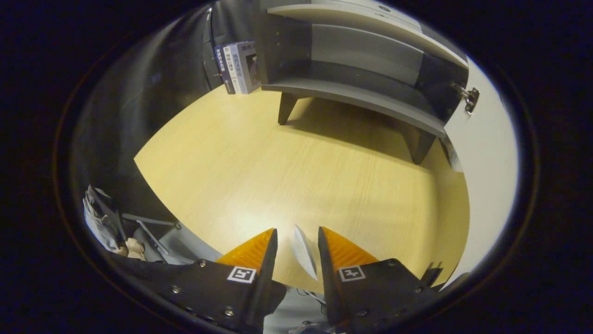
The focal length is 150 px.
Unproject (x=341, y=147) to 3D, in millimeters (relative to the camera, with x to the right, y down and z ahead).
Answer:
(82, -58, 295)

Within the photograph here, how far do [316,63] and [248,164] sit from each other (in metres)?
0.351

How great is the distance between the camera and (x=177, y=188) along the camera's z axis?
251 mm

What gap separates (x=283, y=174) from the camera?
0.876 ft

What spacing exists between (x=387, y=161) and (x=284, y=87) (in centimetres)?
25.5

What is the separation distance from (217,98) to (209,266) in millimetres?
598

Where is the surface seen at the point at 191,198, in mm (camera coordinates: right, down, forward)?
(-215, 58, 240)

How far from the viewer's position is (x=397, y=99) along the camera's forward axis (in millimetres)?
212

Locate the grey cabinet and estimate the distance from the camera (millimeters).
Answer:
(351,90), 214 millimeters

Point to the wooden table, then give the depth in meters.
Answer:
(287, 162), 0.280 meters

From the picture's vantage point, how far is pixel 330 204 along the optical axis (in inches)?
9.25

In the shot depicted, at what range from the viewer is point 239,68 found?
1.137 feet

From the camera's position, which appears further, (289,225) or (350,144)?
(350,144)

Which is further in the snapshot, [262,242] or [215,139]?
[215,139]

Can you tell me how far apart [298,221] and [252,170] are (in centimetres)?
13.4

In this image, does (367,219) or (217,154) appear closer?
(367,219)

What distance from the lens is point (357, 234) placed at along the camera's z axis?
207 mm

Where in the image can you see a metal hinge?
(470, 99)

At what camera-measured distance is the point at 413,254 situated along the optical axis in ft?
0.572

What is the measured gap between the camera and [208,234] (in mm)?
205
